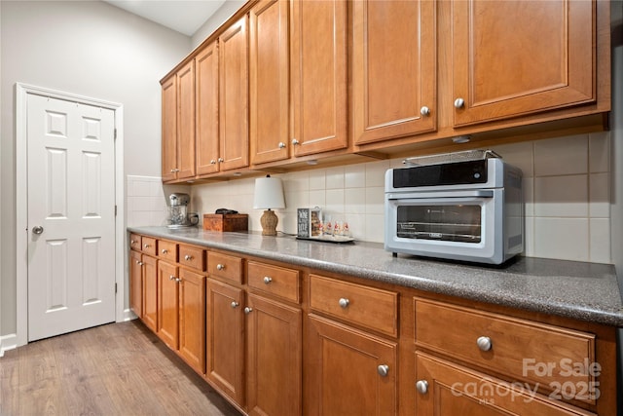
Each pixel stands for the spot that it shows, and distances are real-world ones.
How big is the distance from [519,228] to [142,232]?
2667 mm

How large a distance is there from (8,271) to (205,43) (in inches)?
92.6

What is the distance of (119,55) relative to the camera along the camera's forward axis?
288 centimetres

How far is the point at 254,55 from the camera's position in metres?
1.93

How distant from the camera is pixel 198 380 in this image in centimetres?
192

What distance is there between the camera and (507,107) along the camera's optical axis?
98cm

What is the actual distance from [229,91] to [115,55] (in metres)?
1.57

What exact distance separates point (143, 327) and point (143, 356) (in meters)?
0.60

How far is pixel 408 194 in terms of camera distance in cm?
112

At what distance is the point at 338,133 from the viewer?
57.2 inches

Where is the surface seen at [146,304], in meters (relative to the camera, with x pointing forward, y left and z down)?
(2.54, 1.39, 0.81)

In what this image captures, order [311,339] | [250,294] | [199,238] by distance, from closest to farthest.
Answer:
[311,339]
[250,294]
[199,238]

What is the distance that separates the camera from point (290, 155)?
1.72 metres

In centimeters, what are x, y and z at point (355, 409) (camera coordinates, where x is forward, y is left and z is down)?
(103, -15, 69)

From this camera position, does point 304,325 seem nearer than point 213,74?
Yes

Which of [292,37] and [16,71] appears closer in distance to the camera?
[292,37]

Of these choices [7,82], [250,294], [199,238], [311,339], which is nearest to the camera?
[311,339]

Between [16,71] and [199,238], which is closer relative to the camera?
[199,238]

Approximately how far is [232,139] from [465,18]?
5.13ft

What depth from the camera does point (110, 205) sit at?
9.22ft

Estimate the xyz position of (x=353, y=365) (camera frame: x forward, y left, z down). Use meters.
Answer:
(1.03, -0.14, 0.54)

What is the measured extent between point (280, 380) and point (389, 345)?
0.59 metres

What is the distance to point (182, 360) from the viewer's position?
2.16m
